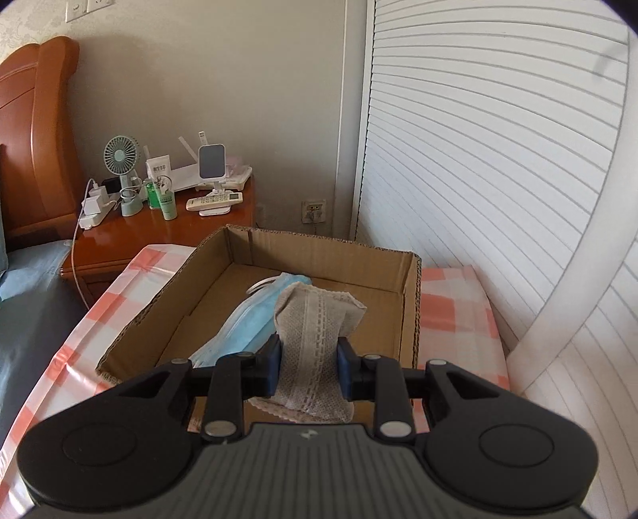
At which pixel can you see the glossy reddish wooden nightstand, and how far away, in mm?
(168,236), 602 mm

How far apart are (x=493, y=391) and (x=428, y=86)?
1.893ft

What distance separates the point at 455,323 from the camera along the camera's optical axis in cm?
33.9

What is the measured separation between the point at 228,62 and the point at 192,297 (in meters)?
0.71

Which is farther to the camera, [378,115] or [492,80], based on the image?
[378,115]

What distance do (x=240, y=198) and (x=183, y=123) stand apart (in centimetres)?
35.8

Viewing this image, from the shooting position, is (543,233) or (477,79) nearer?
(543,233)

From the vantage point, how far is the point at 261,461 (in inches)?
1.86

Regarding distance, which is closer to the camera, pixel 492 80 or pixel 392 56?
pixel 492 80

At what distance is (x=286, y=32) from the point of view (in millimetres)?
634

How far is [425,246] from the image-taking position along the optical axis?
22.80 inches

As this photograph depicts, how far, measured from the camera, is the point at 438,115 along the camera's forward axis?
1.471ft

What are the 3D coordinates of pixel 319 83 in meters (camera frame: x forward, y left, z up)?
(0.751, -0.034, 0.562)

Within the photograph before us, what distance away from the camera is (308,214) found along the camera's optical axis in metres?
1.04

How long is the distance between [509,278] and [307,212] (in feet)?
2.55

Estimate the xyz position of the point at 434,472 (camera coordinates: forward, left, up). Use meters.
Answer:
(0.043, -0.023, -0.037)

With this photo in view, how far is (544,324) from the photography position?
0.799 feet

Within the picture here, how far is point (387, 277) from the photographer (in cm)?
36.2
